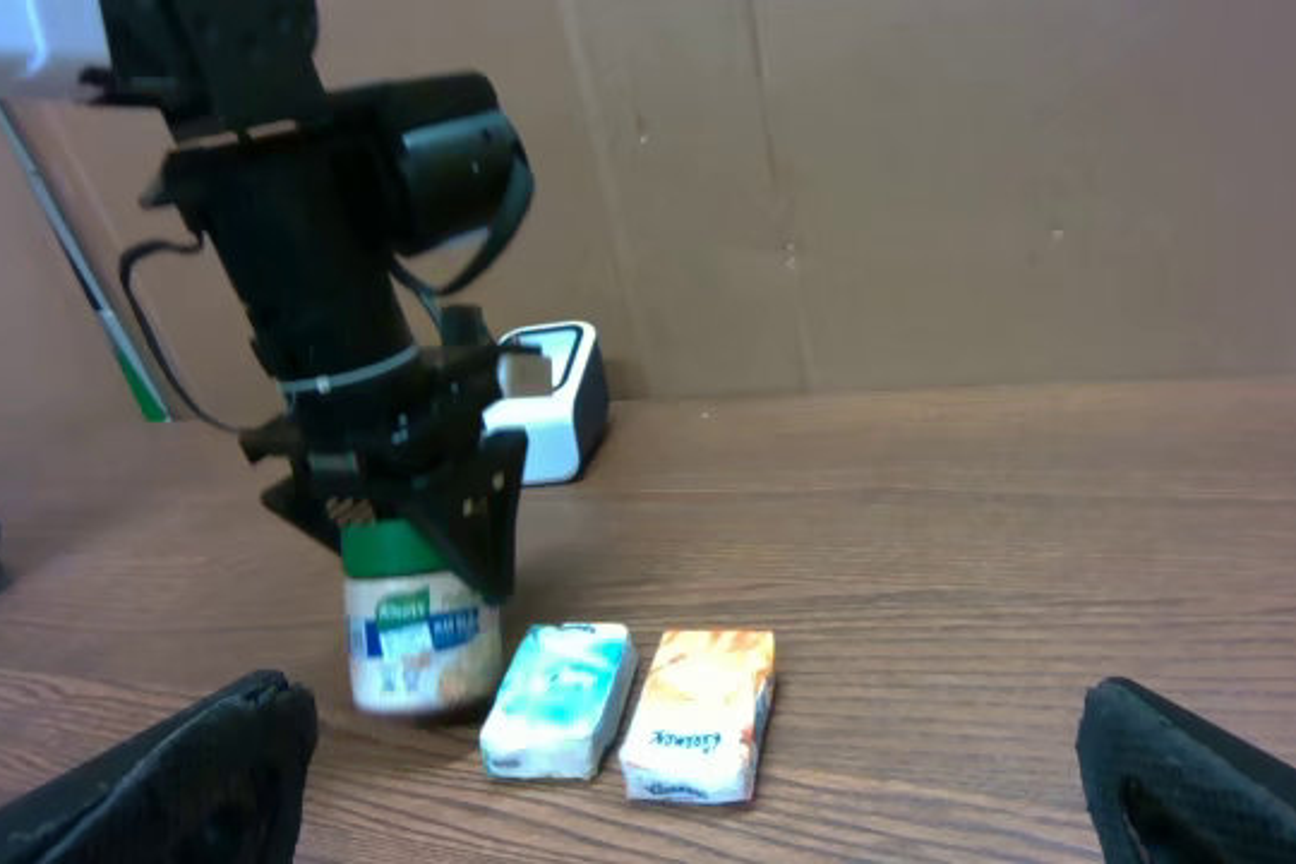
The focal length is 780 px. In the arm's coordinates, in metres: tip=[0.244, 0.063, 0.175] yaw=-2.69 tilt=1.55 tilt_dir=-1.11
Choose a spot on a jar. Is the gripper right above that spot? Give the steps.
Jar: at (418, 630)
Spot straight below the gripper: below the picture
Offset right in the picture ≈ -0.151 m
Offset up in the picture ≈ 0.191 m
Picture right, in the arm's axes = (cos(yaw), sin(yaw)) = (cos(-2.69), sin(-2.69)) = (-0.900, -0.436)
Picture up, in the arm's axes = (-sin(yaw), cos(yaw)) = (0.436, -0.900)
Move = offset right × picture right + offset up × picture up = -0.151 × (-0.900, -0.436) + 0.191 × (0.436, -0.900) = (0.219, -0.106) m
Target = tip + move = (0.244, 0.063) + (0.219, -0.106) = (0.463, -0.043) m
Length of the move = √(0.219² + (-0.106)²) = 0.243 m
Lined up (within 0.02 m)? 0.243 ≥ 0.02, so no
